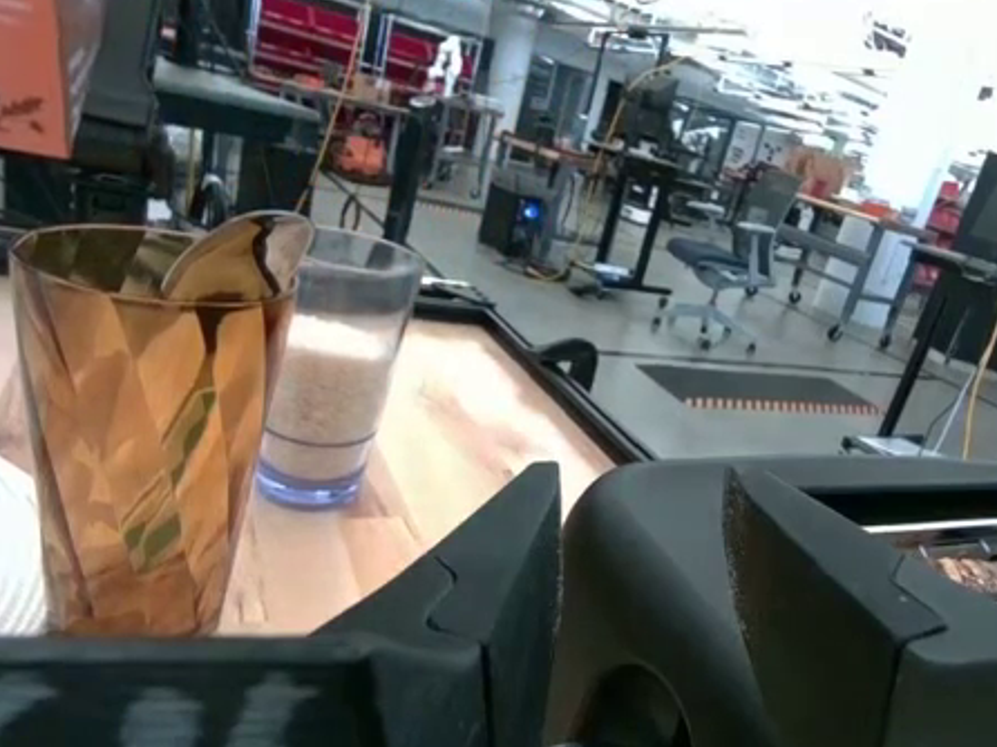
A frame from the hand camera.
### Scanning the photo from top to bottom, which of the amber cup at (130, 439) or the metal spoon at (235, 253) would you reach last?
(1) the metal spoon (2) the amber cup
(2)

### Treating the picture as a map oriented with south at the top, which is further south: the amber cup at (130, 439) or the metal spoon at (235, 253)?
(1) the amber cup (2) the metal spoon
(2)

